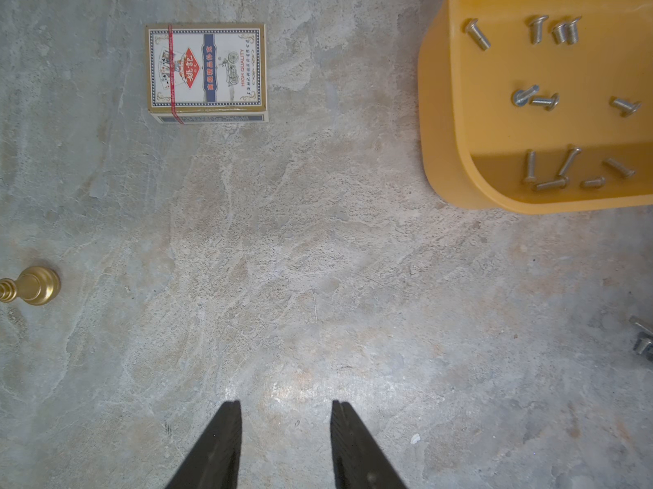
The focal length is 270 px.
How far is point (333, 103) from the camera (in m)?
0.22
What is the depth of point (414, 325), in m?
0.23
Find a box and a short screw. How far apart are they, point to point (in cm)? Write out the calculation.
Box: at (212, 87), depth ≈ 19.9 cm
Short screw: at (471, 27), depth ≈ 20.9 cm
Difference in the image plane ≈ 20.0 cm
Depth difference = 20.9 - 19.9 = 1.0 cm
Distance = sqrt(difference in the image plane^2 + depth difference^2) = sqrt(20.0^2 + 1.0^2) = 20.0 cm
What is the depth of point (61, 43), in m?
0.21
